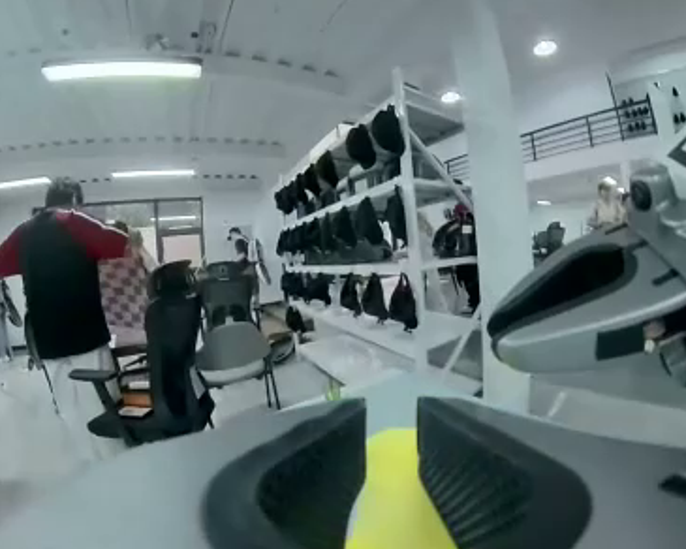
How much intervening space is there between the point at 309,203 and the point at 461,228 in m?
1.603

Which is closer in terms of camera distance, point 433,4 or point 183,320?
point 183,320

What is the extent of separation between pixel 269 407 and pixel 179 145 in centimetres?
352.7

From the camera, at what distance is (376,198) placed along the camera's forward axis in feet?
4.763

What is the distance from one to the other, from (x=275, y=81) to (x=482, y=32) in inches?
69.26

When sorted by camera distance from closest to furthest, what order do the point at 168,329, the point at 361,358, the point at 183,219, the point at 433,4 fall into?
the point at 168,329 → the point at 433,4 → the point at 361,358 → the point at 183,219

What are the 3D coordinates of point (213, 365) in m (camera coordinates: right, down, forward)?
(-0.752, 0.522, 1.564)

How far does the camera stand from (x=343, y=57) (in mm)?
2195

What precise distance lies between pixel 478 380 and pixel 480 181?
128.2cm

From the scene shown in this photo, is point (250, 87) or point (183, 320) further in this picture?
point (250, 87)

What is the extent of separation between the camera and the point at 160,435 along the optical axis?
1121 mm

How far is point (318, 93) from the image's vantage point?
2441 millimetres

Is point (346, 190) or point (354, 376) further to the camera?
point (354, 376)

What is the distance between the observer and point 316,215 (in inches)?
83.45

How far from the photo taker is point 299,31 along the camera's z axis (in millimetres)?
1832

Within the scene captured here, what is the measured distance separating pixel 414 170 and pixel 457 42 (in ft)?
2.950

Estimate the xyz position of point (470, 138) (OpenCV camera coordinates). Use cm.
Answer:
(68.5, -75.5, 134.9)

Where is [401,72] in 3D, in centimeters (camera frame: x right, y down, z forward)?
(25.7, -99.1, 117.6)

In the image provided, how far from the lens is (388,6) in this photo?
61.98 inches

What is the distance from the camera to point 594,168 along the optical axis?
4.514m

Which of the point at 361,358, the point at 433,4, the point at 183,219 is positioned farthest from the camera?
the point at 183,219

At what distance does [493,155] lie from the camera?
4.163ft

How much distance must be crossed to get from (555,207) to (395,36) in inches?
224.38
